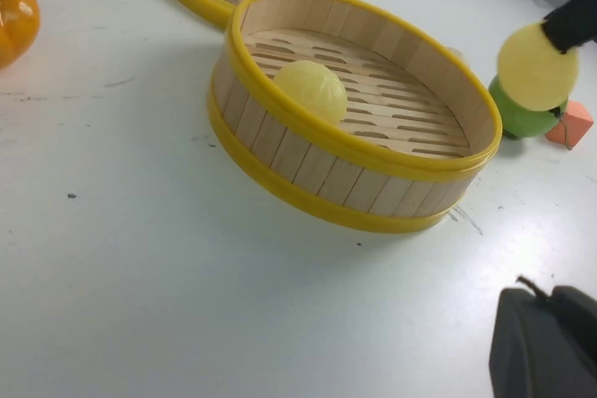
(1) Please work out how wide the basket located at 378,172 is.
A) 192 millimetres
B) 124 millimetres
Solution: A)
